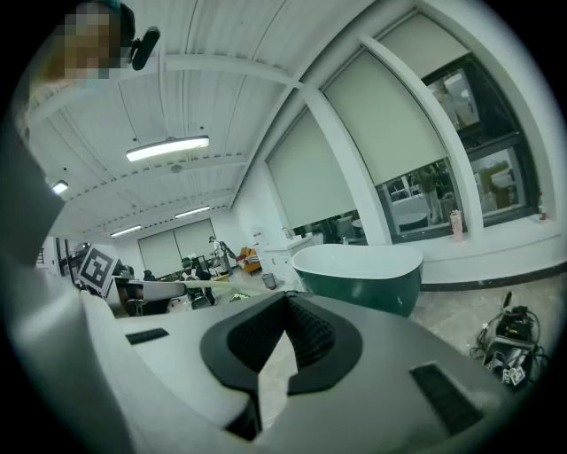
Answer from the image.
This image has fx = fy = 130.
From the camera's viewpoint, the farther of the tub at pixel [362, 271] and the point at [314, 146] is the point at [314, 146].
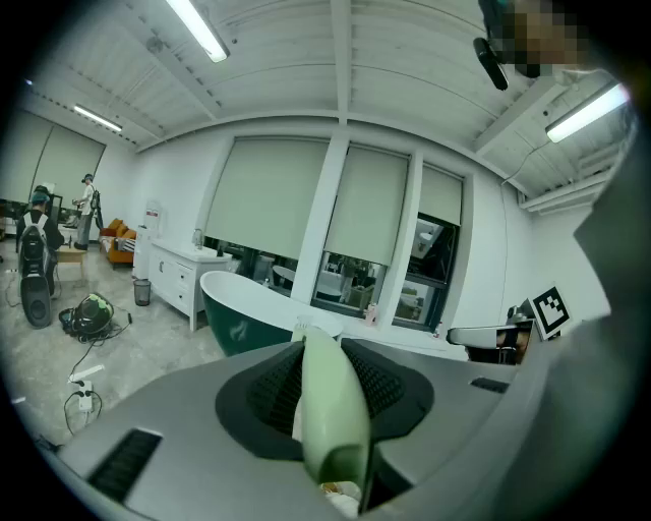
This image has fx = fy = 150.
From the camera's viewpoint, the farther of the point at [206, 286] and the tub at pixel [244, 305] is the tub at pixel [244, 305].
